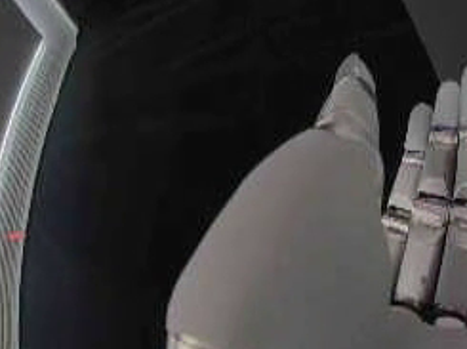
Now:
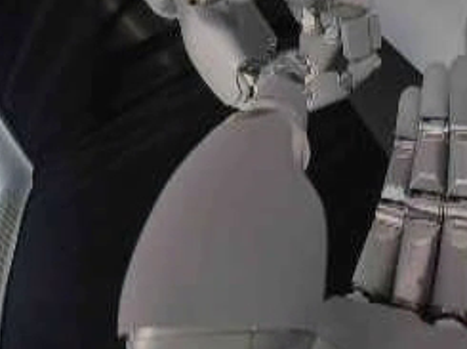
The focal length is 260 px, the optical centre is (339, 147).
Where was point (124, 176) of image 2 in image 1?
[160, 33]
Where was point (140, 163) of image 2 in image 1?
[175, 21]
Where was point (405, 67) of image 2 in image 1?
out of view
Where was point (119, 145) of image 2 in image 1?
[156, 7]
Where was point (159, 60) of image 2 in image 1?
out of view
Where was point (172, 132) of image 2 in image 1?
out of view
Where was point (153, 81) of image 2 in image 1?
out of view
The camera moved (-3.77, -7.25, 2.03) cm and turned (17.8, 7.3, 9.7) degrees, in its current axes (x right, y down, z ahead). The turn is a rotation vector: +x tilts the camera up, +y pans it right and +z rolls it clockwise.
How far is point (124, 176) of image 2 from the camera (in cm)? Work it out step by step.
Same point in image 1: (160, 33)
Lens distortion: too large to triangulate
Estimated depth ≈ 100.6 cm
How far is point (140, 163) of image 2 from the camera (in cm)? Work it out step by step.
Same point in image 1: (175, 21)
Lens distortion: too large to triangulate
Estimated depth ≈ 105.2 cm
